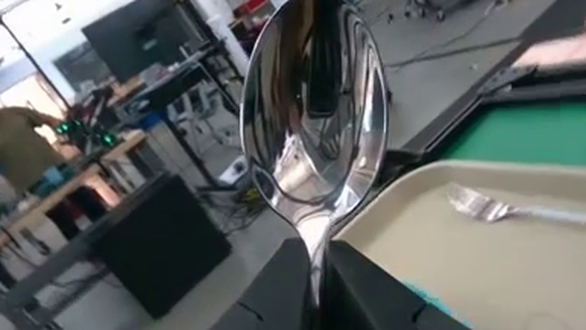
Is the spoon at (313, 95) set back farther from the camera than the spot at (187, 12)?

no

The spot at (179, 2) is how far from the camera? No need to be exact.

It's roughly 352 cm from the lens.

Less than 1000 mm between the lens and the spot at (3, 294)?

no

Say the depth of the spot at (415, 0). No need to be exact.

The camera is 513 cm from the spot at (415, 0).

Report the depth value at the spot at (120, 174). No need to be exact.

Somewhere near 326 cm.

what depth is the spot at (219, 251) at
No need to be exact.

Maybe 302 cm.

